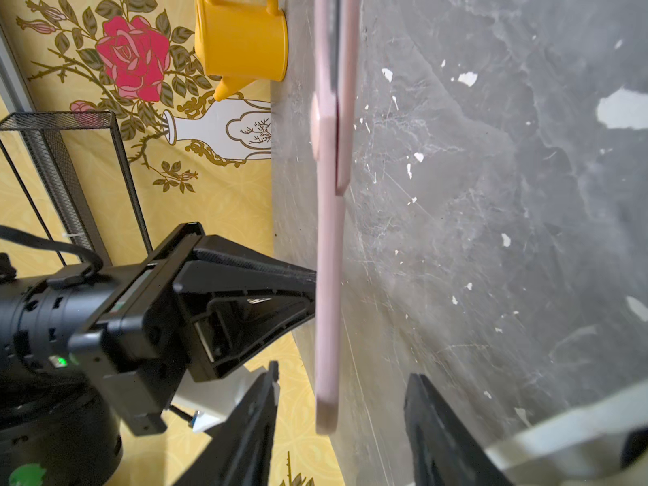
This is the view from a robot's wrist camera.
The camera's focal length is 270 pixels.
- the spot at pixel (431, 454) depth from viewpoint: 0.07 meters
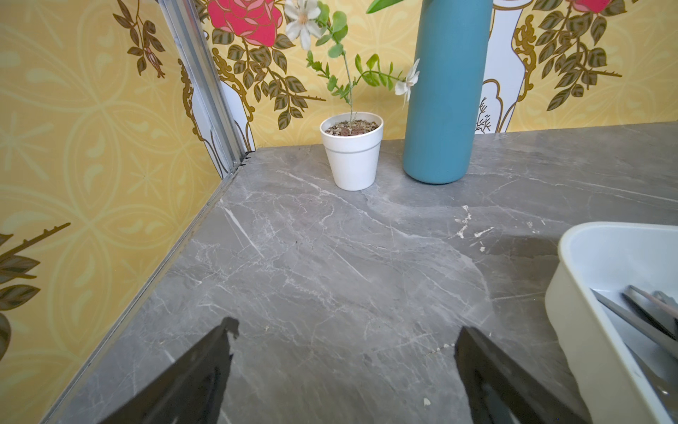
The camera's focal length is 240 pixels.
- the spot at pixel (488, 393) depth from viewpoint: 0.08 meters
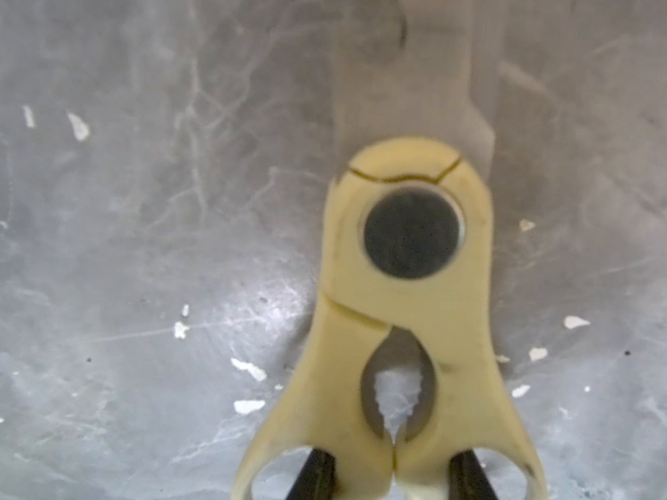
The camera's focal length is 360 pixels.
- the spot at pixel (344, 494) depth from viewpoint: 0.09 meters
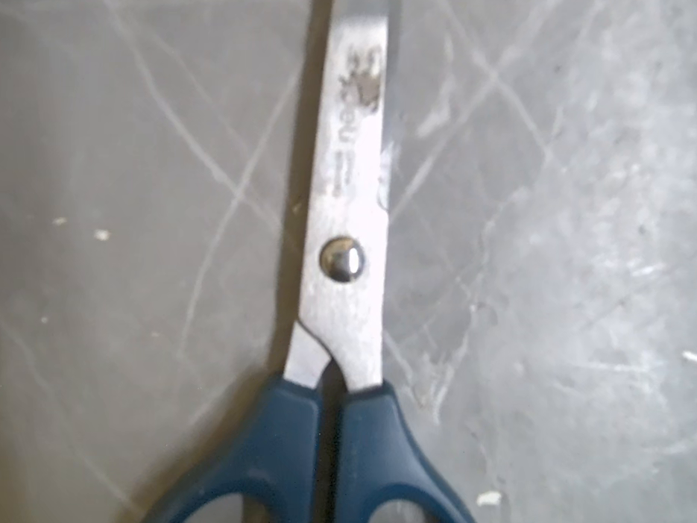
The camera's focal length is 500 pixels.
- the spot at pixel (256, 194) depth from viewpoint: 0.08 meters
